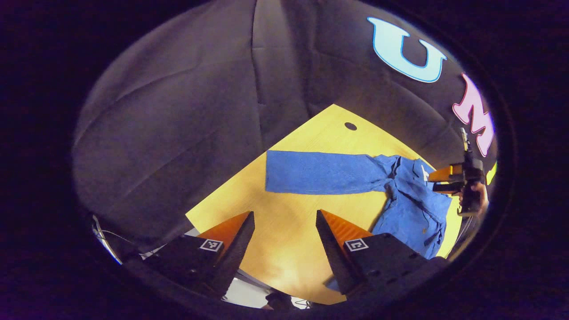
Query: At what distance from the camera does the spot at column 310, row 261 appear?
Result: 24.2 cm
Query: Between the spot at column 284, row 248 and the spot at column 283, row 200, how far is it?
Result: 13.1 cm
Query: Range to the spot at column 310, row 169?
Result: 38.3 cm
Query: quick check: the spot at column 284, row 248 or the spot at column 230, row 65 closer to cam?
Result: the spot at column 284, row 248
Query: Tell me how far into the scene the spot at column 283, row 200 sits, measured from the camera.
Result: 33.1 cm
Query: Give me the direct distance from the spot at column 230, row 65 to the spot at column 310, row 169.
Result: 49.4 cm
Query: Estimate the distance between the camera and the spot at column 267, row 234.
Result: 28.0 cm
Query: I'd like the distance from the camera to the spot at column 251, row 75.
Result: 44.8 cm
